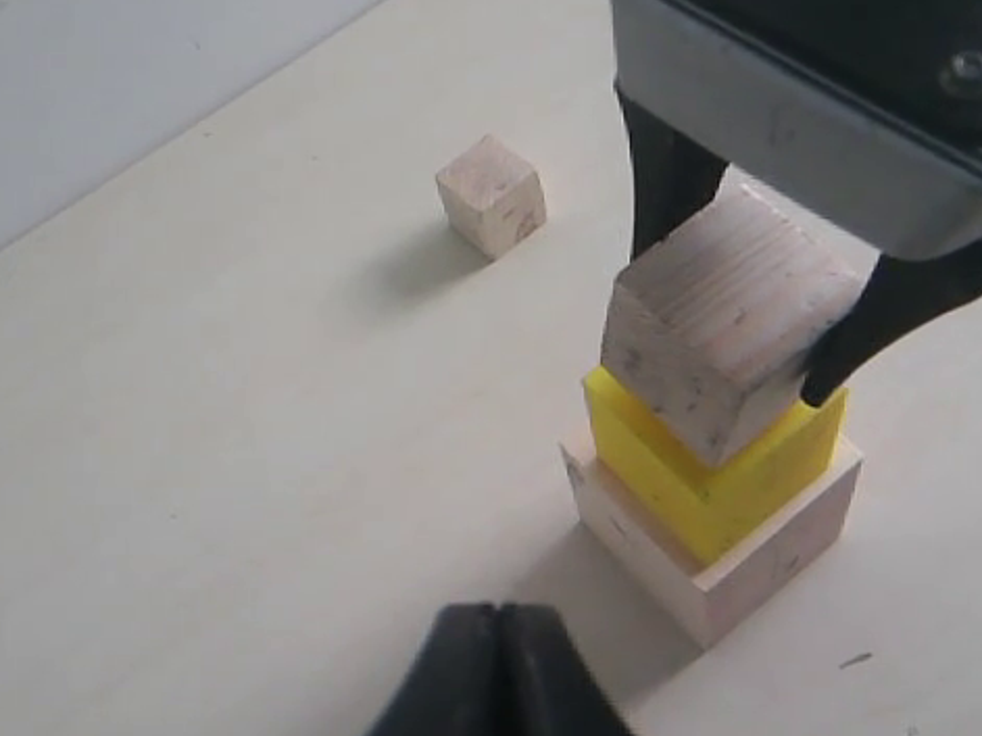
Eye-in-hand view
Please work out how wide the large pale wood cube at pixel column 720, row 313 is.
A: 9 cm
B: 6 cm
B
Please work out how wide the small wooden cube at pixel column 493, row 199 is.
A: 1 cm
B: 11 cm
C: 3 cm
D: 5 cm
D
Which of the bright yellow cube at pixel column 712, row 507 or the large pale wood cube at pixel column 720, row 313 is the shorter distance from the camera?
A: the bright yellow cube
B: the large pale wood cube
B
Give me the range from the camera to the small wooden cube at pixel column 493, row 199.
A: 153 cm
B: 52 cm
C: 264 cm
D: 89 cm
B
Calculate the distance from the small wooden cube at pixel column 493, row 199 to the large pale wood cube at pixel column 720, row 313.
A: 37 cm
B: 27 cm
B
